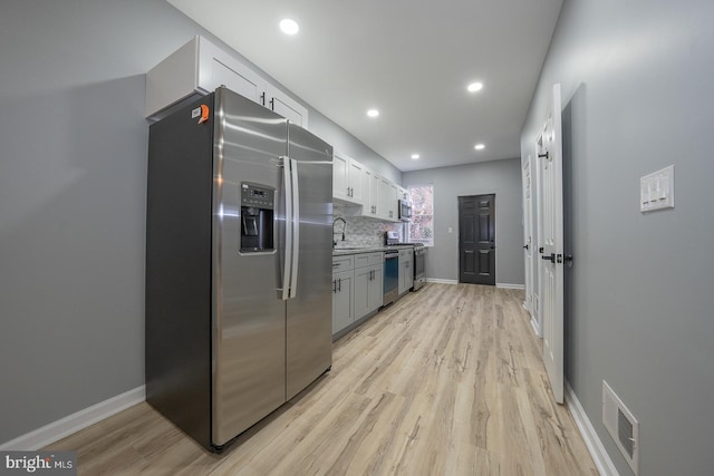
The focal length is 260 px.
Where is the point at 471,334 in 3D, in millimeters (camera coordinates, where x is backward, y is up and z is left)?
(-3029, -1112, -1310)

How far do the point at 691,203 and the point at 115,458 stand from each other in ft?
8.36

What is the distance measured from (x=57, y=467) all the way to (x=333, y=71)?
3420 mm

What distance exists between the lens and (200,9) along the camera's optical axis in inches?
78.8

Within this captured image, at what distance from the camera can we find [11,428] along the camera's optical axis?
1.32 m

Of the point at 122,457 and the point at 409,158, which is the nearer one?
the point at 122,457

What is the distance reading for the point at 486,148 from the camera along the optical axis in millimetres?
5195

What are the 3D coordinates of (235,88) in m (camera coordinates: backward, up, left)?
(-1.89, 1.07, 0.87)

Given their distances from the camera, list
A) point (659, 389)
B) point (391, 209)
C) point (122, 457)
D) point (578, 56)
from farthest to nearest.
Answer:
point (391, 209) → point (578, 56) → point (122, 457) → point (659, 389)

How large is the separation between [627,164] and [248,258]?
1.81 meters

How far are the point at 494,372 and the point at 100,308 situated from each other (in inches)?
113

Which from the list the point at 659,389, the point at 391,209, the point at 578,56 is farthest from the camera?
the point at 391,209

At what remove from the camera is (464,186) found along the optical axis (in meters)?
6.25

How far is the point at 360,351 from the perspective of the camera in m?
2.60

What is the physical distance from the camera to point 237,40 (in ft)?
7.63

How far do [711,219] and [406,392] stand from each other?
1.79 metres

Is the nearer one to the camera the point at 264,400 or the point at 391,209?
the point at 264,400

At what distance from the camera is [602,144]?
1.29m

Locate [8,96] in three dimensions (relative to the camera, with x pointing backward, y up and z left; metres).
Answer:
(-1.34, 0.72, 1.76)

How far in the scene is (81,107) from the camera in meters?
1.58

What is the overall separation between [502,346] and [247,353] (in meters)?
2.49

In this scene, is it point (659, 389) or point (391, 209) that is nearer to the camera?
point (659, 389)

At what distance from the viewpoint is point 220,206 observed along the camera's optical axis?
4.48 feet
